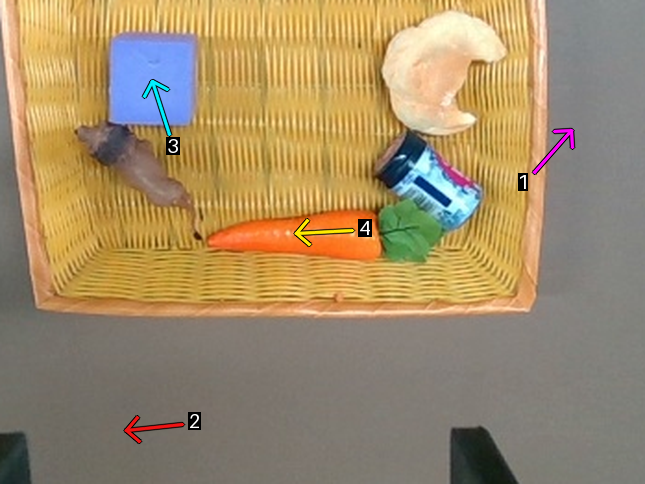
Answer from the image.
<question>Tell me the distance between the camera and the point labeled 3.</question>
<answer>51.0 cm</answer>
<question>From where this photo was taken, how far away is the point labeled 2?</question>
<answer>64.8 cm</answer>
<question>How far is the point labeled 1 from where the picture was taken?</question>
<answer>59.2 cm</answer>
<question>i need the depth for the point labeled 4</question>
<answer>58.0 cm</answer>
